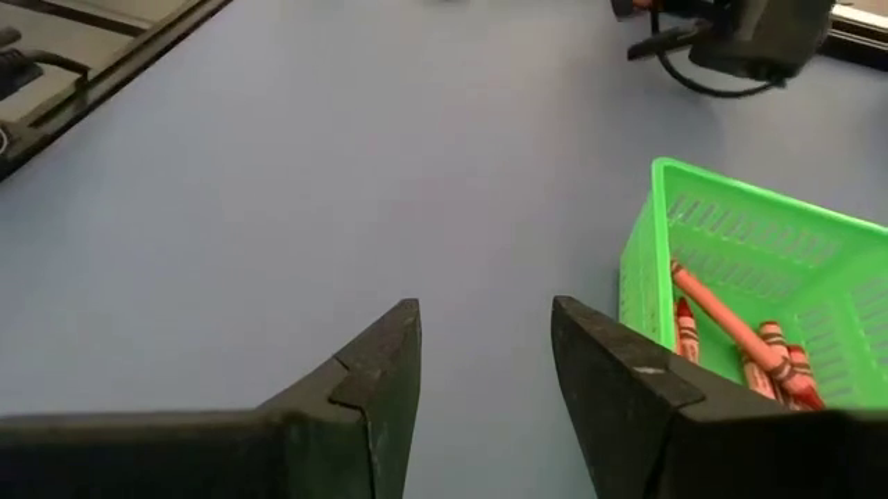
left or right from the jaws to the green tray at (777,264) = Right
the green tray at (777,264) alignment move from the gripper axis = 14.9 centimeters to the right / 2.6 centimeters down
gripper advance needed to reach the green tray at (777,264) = 10.2 centimeters
